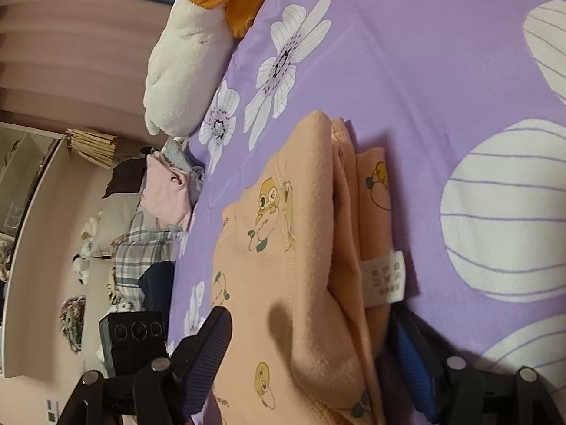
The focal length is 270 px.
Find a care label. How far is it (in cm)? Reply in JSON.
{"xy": [383, 276], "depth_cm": 10.7}
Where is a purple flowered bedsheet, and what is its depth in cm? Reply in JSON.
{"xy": [461, 66], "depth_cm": 8.9}
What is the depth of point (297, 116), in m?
0.23
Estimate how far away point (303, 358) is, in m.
0.09
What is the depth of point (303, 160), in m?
0.11
